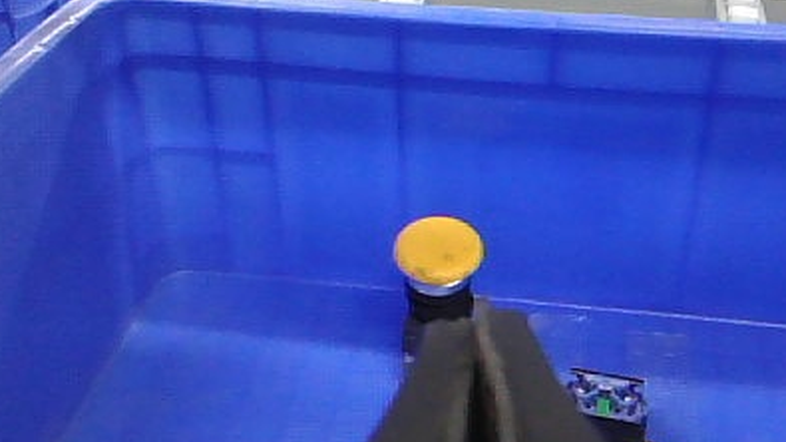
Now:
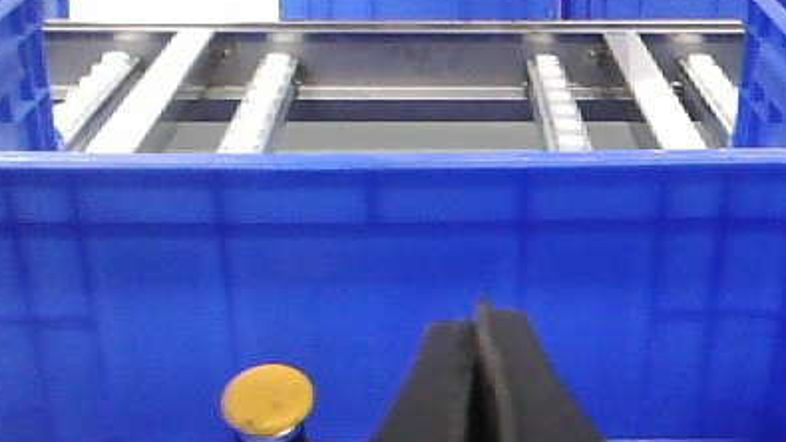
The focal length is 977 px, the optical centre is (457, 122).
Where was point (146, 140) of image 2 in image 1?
out of view
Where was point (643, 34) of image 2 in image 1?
out of view
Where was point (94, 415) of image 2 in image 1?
[268, 247]
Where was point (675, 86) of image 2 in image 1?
out of view
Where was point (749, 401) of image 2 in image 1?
out of view
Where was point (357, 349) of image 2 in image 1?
[524, 210]
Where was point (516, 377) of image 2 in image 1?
on the gripper
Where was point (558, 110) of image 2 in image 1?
out of view
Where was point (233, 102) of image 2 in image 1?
out of view
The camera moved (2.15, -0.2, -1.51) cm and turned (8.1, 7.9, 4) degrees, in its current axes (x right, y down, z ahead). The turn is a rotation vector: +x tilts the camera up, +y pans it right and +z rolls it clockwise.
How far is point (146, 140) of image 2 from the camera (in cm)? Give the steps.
In image 1: out of view, so can't triangulate
Depth by eye ≈ 83.3 cm
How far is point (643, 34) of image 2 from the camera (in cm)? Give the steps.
In image 1: out of view, so can't triangulate
Depth by eye ≈ 113.4 cm
